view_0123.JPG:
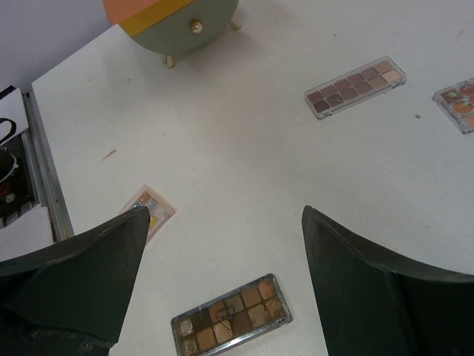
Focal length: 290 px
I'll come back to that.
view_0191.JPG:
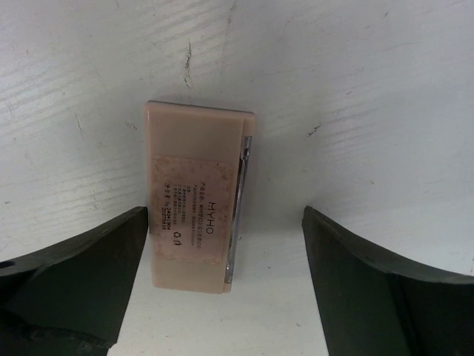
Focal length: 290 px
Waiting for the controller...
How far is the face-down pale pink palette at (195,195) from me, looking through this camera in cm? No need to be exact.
I'd say 13 centimetres.
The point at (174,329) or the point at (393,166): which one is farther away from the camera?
Farther: the point at (174,329)
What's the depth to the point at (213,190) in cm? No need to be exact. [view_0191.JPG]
I'd estimate 13 centimetres.
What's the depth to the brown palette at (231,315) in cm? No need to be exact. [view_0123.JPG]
I'd say 32 centimetres.
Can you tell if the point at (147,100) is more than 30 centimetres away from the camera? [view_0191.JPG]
No.
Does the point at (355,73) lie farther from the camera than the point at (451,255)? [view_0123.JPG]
Yes.
